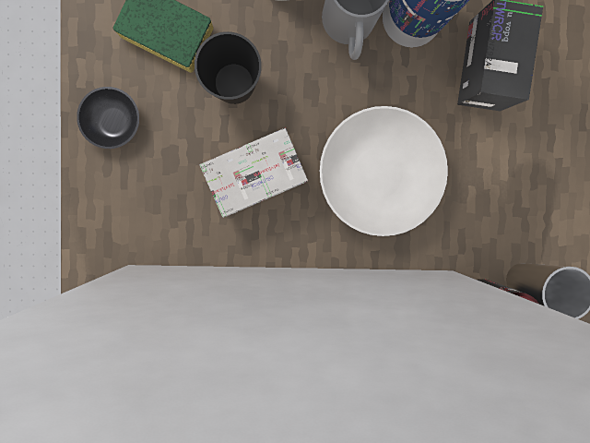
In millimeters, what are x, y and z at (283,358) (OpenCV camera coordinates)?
(-7, 86, 285)

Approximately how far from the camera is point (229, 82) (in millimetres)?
661

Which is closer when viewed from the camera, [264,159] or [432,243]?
[264,159]

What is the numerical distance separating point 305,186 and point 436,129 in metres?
0.214

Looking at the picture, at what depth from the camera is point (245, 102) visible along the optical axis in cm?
66.7

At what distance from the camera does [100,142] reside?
2.111ft

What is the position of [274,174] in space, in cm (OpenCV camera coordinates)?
(-2.8, -6.2, 60.8)

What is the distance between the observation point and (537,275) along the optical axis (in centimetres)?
60.9

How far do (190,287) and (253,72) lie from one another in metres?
0.312

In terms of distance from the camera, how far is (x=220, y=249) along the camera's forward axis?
674mm

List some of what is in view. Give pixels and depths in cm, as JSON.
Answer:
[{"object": "mug", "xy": [348, 22], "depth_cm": 59.3}, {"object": "bowl", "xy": [383, 171], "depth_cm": 67.6}, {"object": "box", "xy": [253, 173], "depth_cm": 60.7}, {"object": "cup", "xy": [228, 66], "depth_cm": 66.0}]

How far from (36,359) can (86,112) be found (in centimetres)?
46.0

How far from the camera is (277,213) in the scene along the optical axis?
67.6 cm

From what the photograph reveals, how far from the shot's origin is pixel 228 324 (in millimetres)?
361

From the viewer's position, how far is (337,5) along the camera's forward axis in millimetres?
569

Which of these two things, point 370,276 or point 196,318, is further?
point 370,276

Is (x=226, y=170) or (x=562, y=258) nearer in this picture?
(x=226, y=170)

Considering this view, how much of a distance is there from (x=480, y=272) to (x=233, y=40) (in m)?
0.489
